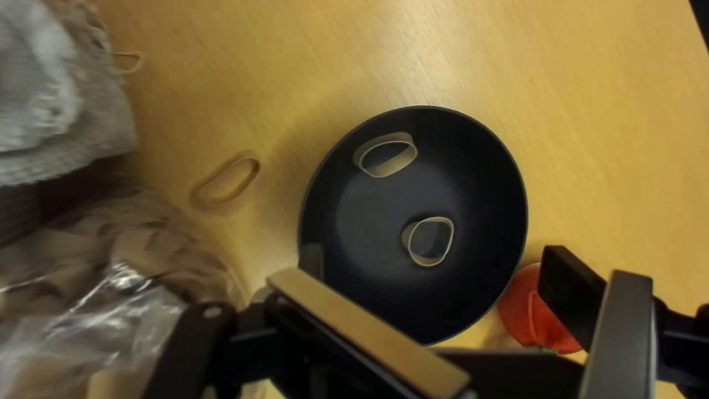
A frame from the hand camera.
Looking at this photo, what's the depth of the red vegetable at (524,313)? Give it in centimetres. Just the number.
34.3

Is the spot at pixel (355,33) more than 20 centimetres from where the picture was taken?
Yes

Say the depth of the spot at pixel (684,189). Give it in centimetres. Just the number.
41.1

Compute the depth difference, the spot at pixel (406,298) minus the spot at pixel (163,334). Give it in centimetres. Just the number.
19.1

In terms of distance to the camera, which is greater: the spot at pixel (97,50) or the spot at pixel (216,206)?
spot at pixel (216,206)

